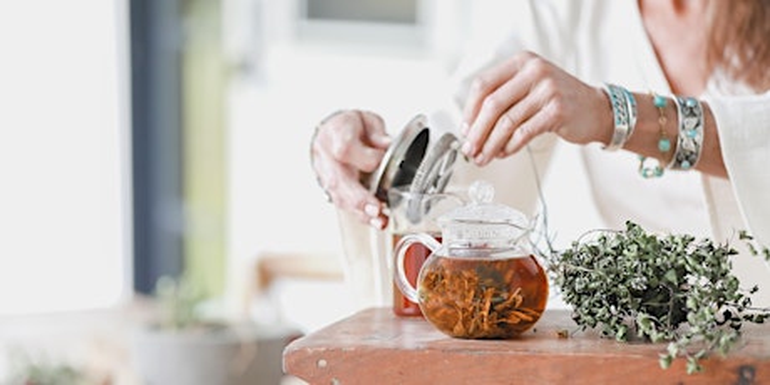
At what distance from the camera does the glass teapot appear (feet)? Leave out the unit.
5.4
How far apart are the spot at [585, 171] and the silver bracelet near [688, 133] in real space, point to point (feet)? Leave out the unit.
1.5
Please tell me the depth of the silver bracelet near [688, 133] as seen from the camera. (Unit: feet) Leave out the unit.
6.2
